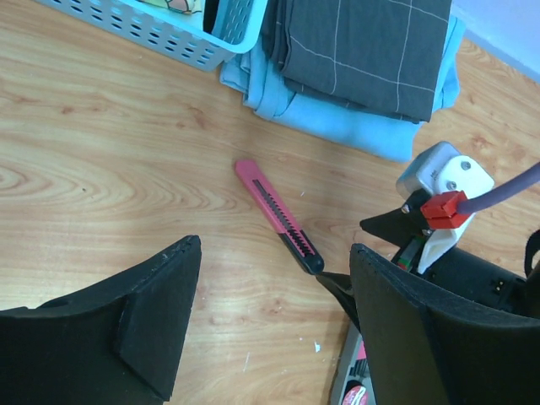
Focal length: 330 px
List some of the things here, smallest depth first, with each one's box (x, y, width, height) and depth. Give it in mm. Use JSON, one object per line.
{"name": "light blue plastic basket", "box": [36, 0, 231, 71], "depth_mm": 287}
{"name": "light blue folded towel", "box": [220, 16, 245, 146], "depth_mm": 325}
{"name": "pink utility knife", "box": [235, 159, 89, 116], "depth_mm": 367}
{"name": "dark gray folded cloth", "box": [262, 0, 189, 122], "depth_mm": 374}

